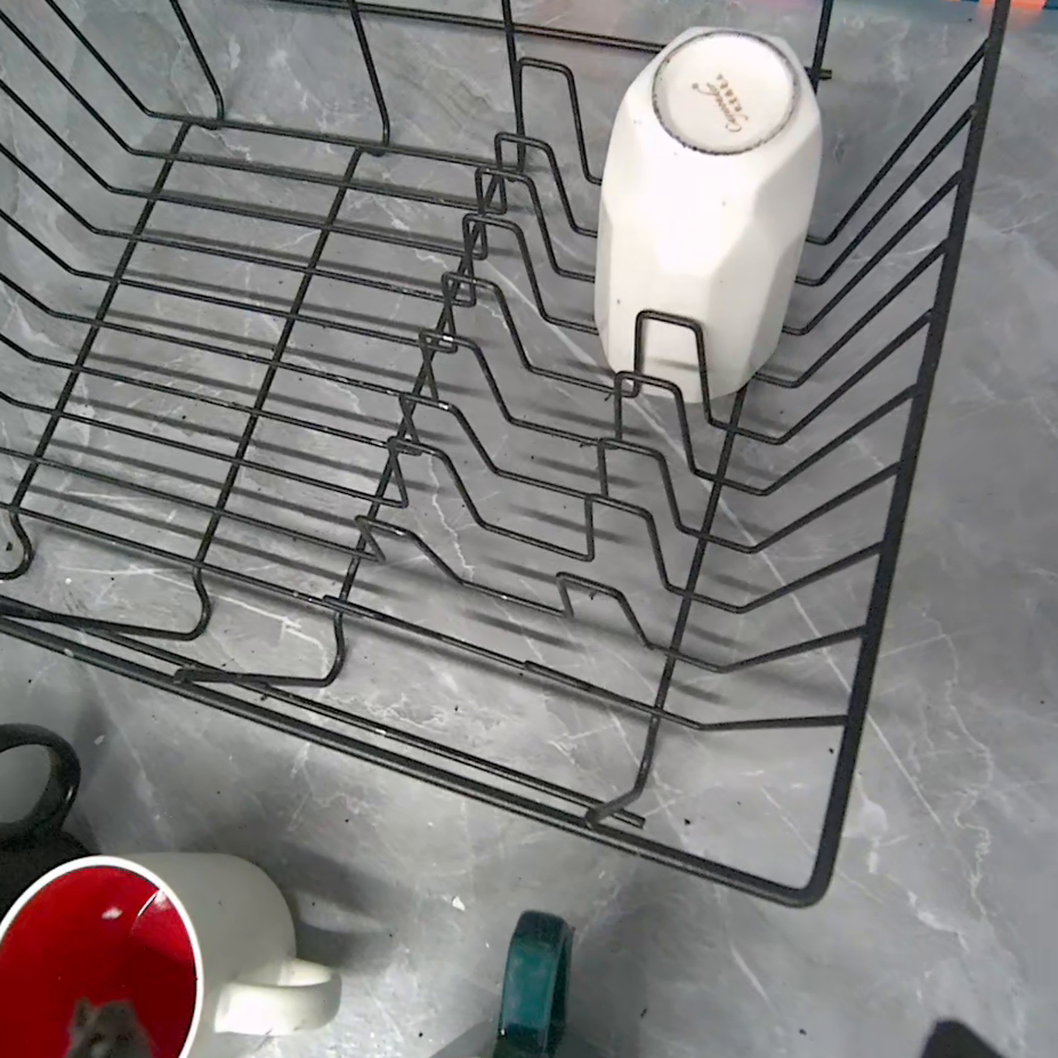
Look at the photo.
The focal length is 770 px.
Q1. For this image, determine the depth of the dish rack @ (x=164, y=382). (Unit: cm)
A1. roughly 41.4 cm

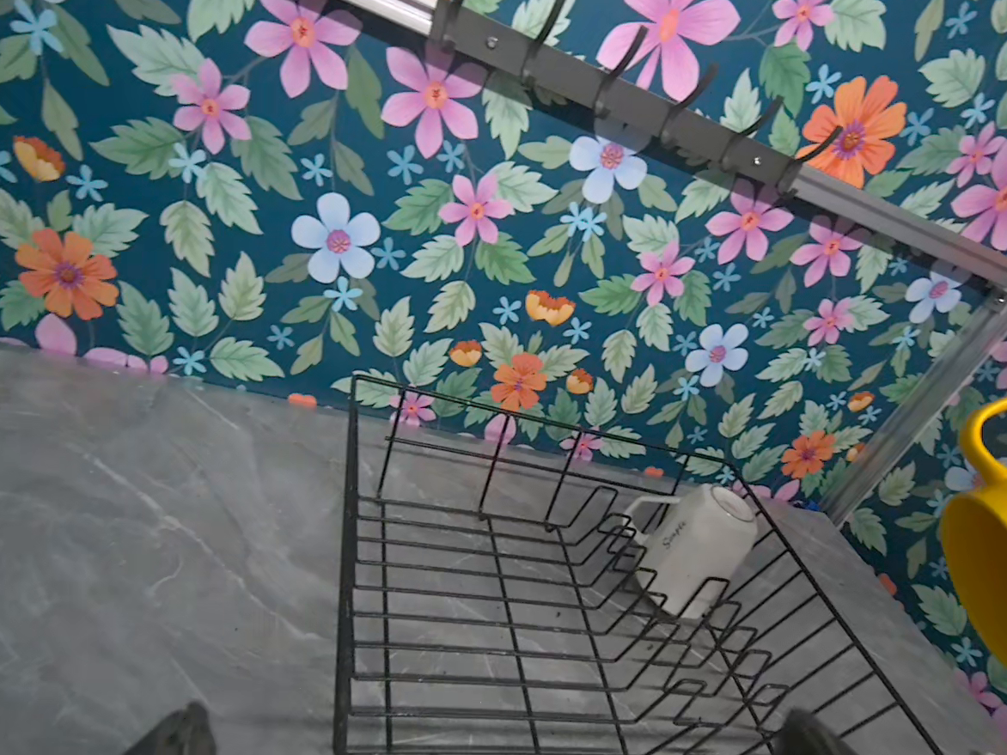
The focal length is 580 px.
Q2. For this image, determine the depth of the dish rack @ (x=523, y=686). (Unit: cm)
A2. roughly 46.6 cm

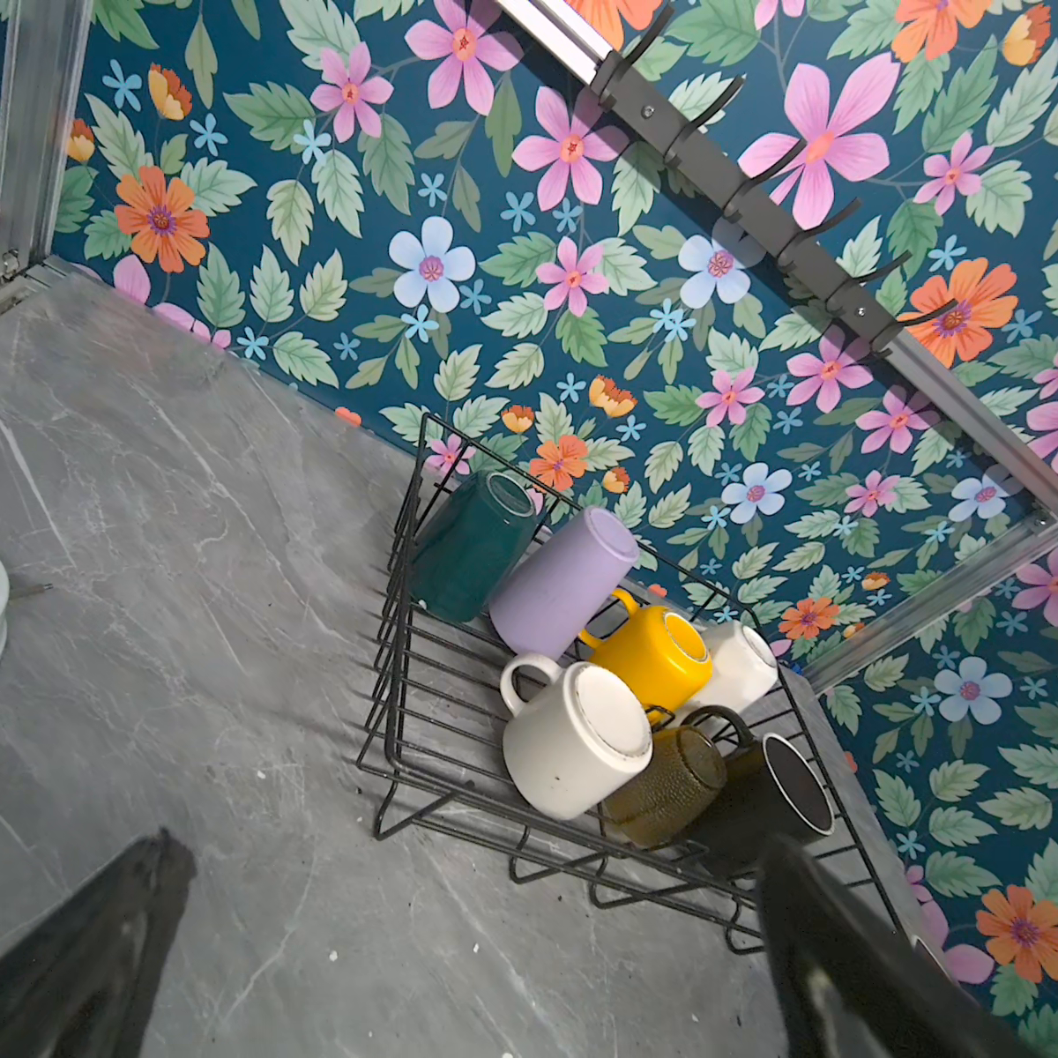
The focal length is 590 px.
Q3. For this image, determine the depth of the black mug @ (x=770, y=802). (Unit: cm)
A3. roughly 46.0 cm

